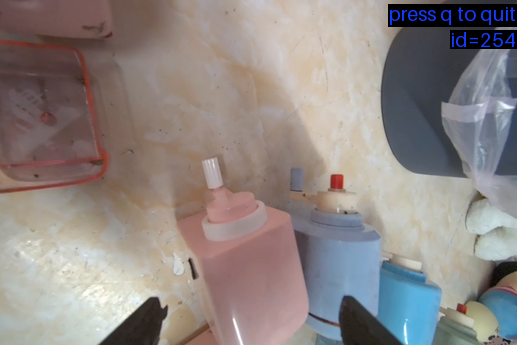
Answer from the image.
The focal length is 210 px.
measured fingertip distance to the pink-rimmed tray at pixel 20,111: 15.6 centimetres
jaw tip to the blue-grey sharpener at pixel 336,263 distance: 5.9 centimetres
